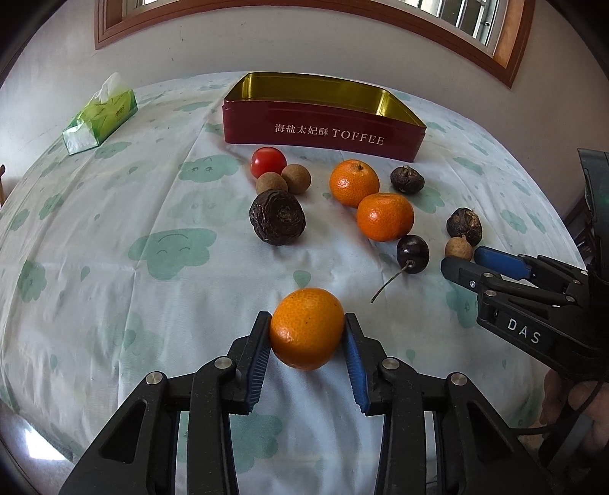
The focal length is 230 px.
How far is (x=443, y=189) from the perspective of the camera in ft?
0.77

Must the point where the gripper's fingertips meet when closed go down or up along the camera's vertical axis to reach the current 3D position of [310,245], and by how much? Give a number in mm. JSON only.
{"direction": "up", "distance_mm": 44}

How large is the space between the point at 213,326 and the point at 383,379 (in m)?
0.10

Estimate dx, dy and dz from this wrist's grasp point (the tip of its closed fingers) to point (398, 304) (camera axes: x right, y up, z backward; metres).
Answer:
(0.061, 0.004, -0.014)

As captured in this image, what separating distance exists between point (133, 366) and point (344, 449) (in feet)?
0.42

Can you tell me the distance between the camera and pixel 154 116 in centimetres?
27.8

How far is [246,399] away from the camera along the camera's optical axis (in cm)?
6.3

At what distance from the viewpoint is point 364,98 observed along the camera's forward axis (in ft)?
1.07

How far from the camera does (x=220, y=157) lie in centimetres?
21.3

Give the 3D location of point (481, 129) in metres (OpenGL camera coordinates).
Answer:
(0.578, 0.423, -0.521)

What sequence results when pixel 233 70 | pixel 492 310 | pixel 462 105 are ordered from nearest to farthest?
pixel 492 310 < pixel 233 70 < pixel 462 105

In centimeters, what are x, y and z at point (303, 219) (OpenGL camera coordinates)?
(-0.2, 2.6, -15.8)

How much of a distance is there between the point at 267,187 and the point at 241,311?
92 millimetres

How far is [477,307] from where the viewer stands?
15.0cm

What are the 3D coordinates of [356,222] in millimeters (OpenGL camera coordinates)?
(40, 28, -181)

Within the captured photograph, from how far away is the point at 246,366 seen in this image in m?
0.07

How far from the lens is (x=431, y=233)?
188mm

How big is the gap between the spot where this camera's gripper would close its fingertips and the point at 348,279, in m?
0.04

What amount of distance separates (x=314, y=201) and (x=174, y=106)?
353mm

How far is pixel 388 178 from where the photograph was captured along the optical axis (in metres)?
0.23

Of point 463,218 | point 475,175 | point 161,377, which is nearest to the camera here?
point 161,377

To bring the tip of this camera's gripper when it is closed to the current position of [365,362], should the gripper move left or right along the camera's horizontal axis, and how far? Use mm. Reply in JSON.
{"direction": "right", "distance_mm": 22}

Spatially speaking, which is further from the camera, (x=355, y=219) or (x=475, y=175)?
(x=475, y=175)

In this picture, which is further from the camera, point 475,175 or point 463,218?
point 475,175

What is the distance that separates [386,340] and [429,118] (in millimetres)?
507

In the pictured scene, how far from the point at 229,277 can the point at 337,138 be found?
186 millimetres

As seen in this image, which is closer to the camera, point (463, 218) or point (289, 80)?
point (463, 218)
